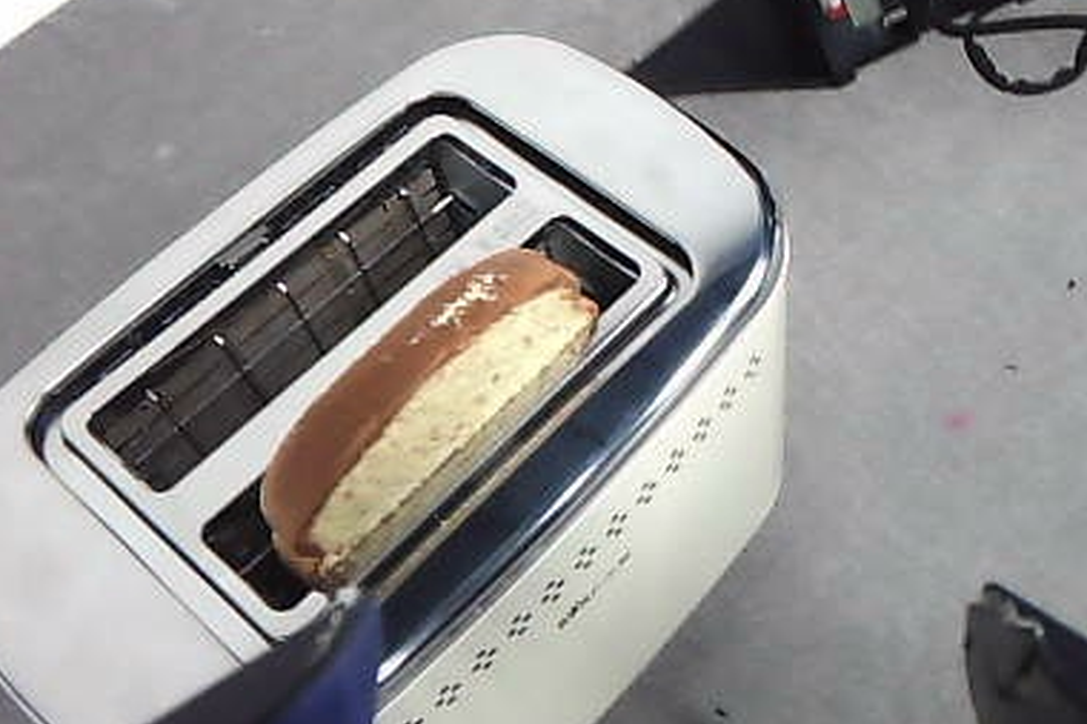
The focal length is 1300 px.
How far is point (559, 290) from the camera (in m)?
0.333
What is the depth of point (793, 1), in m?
0.481
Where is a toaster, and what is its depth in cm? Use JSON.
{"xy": [98, 548], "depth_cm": 35.2}
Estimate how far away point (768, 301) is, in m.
0.391
